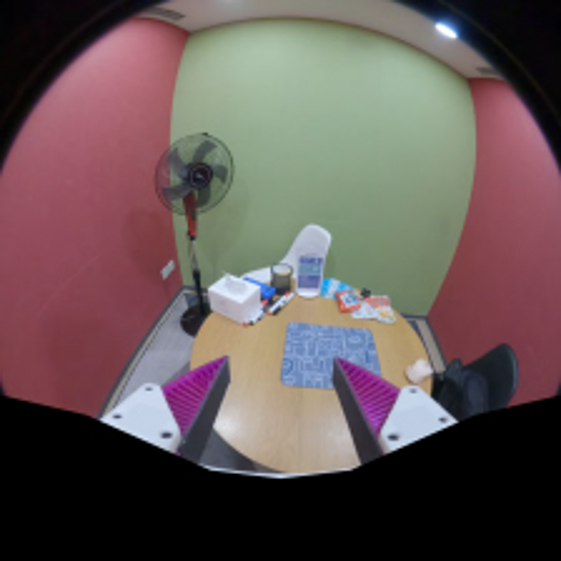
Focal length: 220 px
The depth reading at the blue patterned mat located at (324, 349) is 25.5 in.
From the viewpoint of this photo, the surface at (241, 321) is 28.3 in away.
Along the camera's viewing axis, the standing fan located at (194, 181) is 37.1 in out.
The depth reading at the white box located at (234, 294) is 27.8 in.
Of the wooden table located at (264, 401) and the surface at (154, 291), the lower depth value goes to the wooden table located at (264, 401).
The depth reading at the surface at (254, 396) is 19.6 in.
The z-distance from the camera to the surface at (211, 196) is 44.3 in.
